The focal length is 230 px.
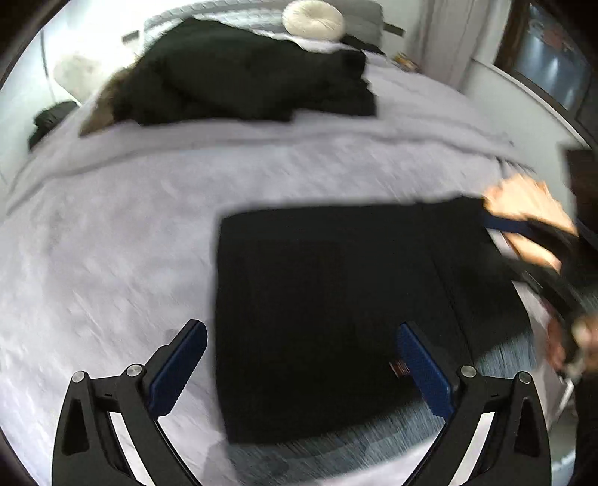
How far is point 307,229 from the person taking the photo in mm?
161

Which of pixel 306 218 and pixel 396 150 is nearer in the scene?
pixel 306 218

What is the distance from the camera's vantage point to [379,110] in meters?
0.377

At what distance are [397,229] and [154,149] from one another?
323 millimetres

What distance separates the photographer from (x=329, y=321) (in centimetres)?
13.0

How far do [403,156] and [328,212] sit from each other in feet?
0.690

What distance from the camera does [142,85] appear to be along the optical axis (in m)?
0.201

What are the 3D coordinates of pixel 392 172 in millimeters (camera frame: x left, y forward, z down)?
(-118, 268, -103)

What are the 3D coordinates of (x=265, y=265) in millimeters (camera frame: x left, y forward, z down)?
(23, 145, 8)

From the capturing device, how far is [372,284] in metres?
0.144

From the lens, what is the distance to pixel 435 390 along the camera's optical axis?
6.2 cm

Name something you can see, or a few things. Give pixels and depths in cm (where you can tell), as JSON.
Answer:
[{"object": "black pants", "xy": [336, 299], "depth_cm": 13.7}, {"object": "round cream tufted cushion", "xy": [313, 18]}, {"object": "pale lilac fuzzy bedcover", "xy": [111, 243], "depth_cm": 17.6}]

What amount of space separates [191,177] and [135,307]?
0.154 m

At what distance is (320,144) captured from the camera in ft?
0.936

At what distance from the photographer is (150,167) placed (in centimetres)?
23.7

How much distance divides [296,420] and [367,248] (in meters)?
0.119

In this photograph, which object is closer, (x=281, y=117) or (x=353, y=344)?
(x=353, y=344)

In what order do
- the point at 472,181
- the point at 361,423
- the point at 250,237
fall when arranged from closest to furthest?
the point at 361,423
the point at 250,237
the point at 472,181
